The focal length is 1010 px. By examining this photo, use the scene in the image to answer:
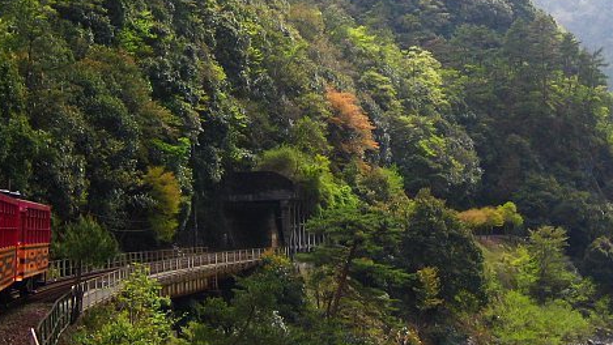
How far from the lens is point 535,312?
49361 millimetres

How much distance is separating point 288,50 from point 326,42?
9.87 meters

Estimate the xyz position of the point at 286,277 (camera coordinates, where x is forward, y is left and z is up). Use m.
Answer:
(35.32, 0.69, -3.68)

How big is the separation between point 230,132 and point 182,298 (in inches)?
445

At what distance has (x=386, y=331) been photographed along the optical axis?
3890 cm

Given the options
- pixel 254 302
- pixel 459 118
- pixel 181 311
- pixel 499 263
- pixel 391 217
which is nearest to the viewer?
pixel 254 302

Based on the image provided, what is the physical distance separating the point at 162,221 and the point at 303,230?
1349 centimetres

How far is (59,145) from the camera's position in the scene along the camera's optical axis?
31.3 metres

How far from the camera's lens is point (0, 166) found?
27247mm

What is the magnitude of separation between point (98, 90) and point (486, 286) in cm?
2110

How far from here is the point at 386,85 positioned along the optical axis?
6801cm

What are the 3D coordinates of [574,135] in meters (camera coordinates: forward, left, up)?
(72.40, -19.26, 2.68)

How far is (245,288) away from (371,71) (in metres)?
45.4

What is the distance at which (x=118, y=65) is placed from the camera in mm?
37746

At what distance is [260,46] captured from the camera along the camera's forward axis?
181ft

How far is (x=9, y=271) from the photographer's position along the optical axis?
64.3ft

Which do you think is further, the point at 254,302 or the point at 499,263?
the point at 499,263

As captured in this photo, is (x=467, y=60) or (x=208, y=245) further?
(x=467, y=60)

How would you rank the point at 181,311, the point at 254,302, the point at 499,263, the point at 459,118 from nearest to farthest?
1. the point at 254,302
2. the point at 181,311
3. the point at 499,263
4. the point at 459,118

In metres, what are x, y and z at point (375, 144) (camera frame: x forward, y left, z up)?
(58.35, -4.02, 1.63)

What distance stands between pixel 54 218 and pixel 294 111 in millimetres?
22679

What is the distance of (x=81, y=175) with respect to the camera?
107 feet

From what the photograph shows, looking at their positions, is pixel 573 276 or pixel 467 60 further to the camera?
pixel 467 60
